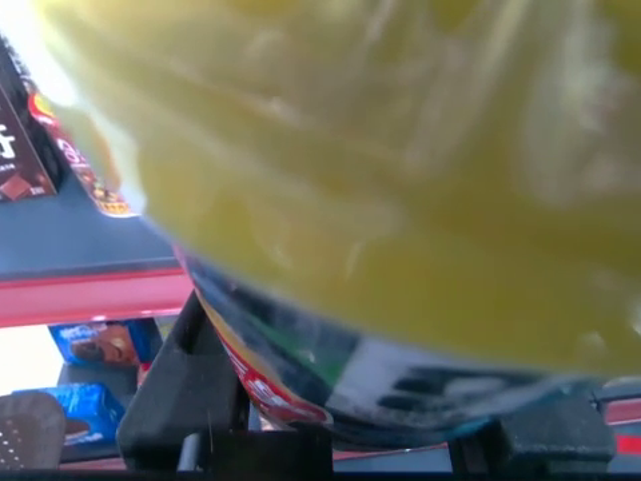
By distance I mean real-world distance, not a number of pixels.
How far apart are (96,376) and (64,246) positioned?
1.566 ft

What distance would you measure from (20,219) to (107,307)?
0.396 feet

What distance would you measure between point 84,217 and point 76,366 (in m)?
0.49

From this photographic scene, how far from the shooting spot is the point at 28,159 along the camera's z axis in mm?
369

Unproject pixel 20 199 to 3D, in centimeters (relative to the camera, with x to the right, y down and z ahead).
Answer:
(-28.1, -3.8, 39.2)

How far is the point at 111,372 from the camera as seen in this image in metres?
0.74

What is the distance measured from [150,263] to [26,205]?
0.491 feet

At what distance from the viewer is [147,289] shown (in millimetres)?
350

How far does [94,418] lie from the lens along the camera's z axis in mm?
585

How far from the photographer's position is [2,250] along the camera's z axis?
1.146ft

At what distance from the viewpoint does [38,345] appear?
28.27 inches

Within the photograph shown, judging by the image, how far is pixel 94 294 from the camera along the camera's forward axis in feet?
1.13

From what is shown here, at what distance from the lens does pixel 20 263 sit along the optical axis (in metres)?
0.34

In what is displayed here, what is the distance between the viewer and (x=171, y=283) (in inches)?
13.86

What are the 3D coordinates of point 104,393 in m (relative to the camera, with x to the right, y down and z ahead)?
(-0.313, 0.222, 0.610)

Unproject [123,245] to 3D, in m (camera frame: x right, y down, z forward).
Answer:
(-0.166, 0.004, 0.359)
